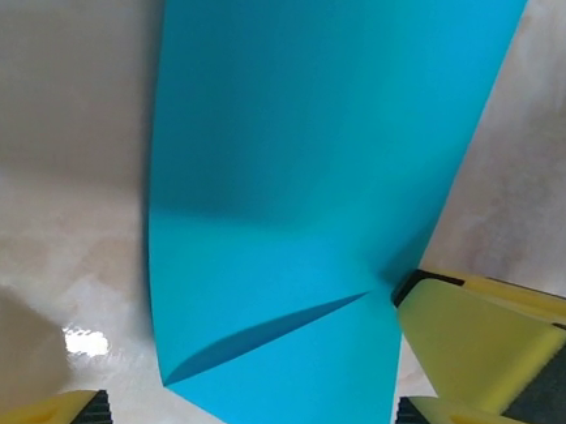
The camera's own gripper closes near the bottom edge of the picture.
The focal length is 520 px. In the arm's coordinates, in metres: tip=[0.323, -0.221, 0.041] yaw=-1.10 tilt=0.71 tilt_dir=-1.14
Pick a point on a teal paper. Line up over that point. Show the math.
Teal paper: pixel (334, 43)
Spot straight below the gripper: (176, 347)
Gap right in the picture: about 0.041 m
Gap up in the picture: about 0.059 m
Picture right, in the arm's axes = (cos(yaw), sin(yaw)) = (cos(-1.10), sin(-1.10)) = (0.454, -0.891)
Picture up, in the arm's axes = (-sin(yaw), cos(yaw)) = (0.891, 0.454)
Move = gap right * picture right + gap up * picture up = 0.041 * (0.454, -0.891) + 0.059 * (0.891, 0.454) = (0.071, -0.010) m
New position = tip + move = (0.323, -0.221) + (0.071, -0.010) = (0.394, -0.231) m
Length of the move = sqrt(0.071^2 + (-0.010)^2) = 0.072 m
Lined up already (within 0.02 m)? 0.072 >= 0.02, so no
